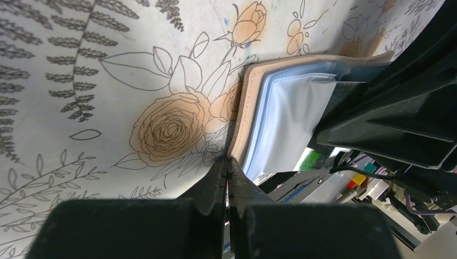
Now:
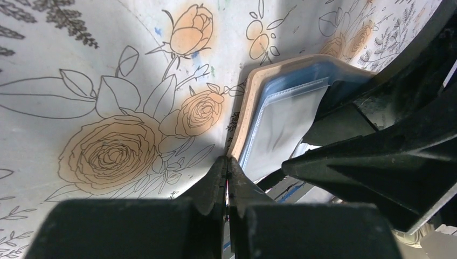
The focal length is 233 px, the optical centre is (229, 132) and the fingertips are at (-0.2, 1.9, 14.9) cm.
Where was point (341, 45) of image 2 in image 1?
[358, 49]
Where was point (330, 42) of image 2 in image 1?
[349, 45]
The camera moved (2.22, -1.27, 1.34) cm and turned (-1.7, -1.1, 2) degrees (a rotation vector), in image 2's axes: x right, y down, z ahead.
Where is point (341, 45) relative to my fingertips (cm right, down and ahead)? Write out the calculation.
Same point in image 1: (358, 49)
Lens distortion: small
Corrected for the turn = (358, 49) rotated by (1.7, 1.1, -2) degrees = (362, 36)
Disparity in x = 362 - 341 = 21 px
Pixels from centre = 362 - 229 = 133 px
Depth = (focal length * move right - pixels from centre * move ahead) / disparity = (233 * 2.22 - 133 * 1.34) / 21 = (517.26 - 178.22) / 21 = 339.04 / 21 = 16.1 cm
Right of the camera: about 7.9 cm
Down from the camera: about -6.0 cm
Offset = (right, down, depth) - fingertips = (7.9, -6.0, 16.1) - (-0.2, 1.9, 14.9) = (8.1, -7.9, 1.2) cm
Would closing now pinch that exact spot? no
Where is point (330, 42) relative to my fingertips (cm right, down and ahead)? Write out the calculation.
Same point in image 1: (349, 45)
Lens distortion: small
Corrected for the turn = (349, 45) rotated by (1.7, 1.1, -2) degrees = (353, 32)
Disparity in x = 353 - 330 = 23 px
Pixels from centre = 353 - 229 = 124 px
Depth = (focal length * move right - pixels from centre * move ahead) / disparity = (233 * 2.22 - 124 * 1.34) / 23 = (517.26 - 166.16) / 23 = 351.1 / 23 = 15.3 cm
Right of the camera = (x - centre x) * depth / focal length = (330 - 229) * 15.3 / 233 = 6.6 cm
Down from the camera = (y - centre y) * depth / focal length = (42 - 132) * 15.3 / 233 = -5.9 cm
Offset = (right, down, depth) - fingertips = (6.6, -5.9, 15.3) - (-0.2, 1.9, 14.9) = (6.8, -7.8, 0.4) cm
Would closing now pinch that exact spot? no
